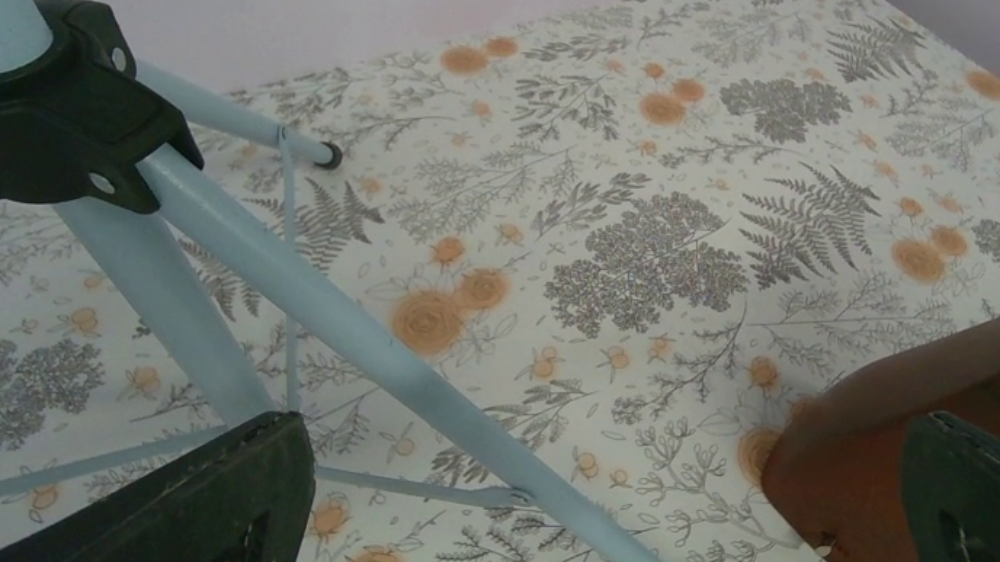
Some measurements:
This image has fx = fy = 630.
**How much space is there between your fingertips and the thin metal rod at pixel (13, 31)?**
13.8 cm

